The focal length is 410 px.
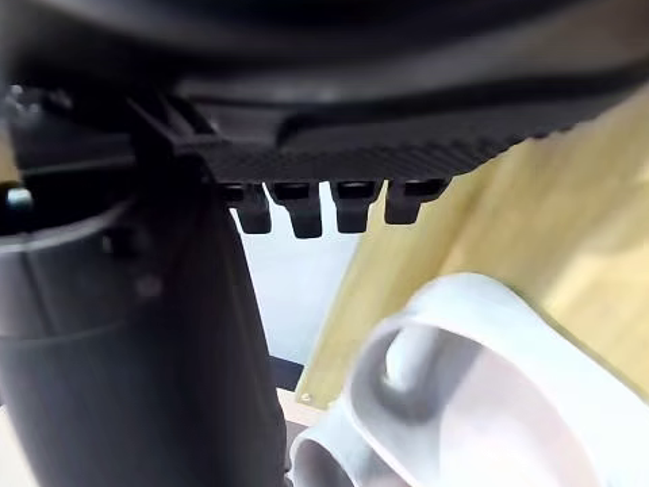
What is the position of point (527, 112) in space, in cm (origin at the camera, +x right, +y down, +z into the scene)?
(2.7, -1.7, 5.7)

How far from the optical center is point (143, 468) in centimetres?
5.7

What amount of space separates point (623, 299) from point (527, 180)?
3.87 inches

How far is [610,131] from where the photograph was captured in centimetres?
19.0

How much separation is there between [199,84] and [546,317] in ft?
0.622

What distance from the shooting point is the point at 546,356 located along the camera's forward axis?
17.2 centimetres

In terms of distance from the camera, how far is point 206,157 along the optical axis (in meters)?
0.066

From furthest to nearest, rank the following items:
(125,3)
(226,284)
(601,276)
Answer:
(601,276) → (226,284) → (125,3)

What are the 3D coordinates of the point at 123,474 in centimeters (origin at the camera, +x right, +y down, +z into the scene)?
(-3.0, 3.4, 5.7)

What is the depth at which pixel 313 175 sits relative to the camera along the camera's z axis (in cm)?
7.6

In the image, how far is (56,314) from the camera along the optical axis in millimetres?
48

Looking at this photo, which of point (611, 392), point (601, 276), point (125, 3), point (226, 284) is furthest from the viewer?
point (601, 276)

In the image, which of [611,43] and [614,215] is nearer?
[611,43]

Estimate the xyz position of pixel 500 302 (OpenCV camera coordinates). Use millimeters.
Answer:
(88, 30, 206)

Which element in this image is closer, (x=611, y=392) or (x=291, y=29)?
(x=291, y=29)

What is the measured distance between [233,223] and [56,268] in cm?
3.3

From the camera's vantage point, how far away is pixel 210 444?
61 millimetres

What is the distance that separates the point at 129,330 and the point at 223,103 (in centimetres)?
3.2

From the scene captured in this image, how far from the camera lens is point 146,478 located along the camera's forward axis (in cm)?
5.8

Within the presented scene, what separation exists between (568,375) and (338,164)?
0.146 m

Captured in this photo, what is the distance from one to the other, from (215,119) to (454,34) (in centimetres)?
3.2

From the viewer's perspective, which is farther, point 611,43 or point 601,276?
point 601,276

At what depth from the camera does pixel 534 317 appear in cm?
19.4
